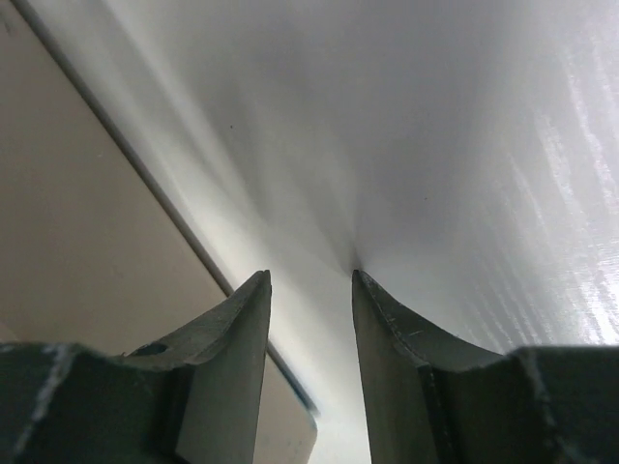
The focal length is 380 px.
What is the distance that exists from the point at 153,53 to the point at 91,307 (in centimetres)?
9.5

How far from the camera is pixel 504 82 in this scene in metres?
0.087

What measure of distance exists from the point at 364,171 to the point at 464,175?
3.1 cm

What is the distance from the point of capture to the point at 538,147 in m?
0.091

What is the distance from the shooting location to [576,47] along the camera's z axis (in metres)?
0.077

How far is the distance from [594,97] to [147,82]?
5.67 inches

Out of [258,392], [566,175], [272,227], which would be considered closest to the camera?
[566,175]

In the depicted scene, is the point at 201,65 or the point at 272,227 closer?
the point at 201,65

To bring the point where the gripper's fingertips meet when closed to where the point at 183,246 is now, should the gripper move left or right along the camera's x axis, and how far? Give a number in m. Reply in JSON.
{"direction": "left", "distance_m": 0.060}

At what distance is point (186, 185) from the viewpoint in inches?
6.74

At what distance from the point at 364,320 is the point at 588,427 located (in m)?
0.086

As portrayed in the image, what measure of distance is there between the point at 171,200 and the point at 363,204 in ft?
0.335

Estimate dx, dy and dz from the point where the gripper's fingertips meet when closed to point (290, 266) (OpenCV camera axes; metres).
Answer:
(-0.007, -0.001, 0.019)

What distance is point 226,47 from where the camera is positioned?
120 millimetres

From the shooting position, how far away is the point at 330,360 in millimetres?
200

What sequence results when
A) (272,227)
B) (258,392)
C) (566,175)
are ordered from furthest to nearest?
(272,227)
(258,392)
(566,175)

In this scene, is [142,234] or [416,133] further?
[142,234]

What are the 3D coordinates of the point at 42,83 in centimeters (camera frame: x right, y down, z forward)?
(-10.6, -5.9, 14.9)

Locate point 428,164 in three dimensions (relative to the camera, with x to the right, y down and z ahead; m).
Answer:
(0.035, -0.019, 0.108)

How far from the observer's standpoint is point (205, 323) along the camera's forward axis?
0.091 m

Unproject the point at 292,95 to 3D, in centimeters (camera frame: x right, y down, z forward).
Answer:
(-0.5, -4.3, 11.7)

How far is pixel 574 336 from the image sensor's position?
0.118m

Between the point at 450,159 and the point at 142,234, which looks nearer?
the point at 450,159

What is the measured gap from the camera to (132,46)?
0.139 meters

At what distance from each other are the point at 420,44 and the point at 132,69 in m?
0.112

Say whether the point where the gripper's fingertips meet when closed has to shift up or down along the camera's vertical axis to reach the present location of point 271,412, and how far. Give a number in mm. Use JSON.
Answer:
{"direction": "down", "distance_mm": 84}

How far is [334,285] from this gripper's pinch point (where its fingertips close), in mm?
18
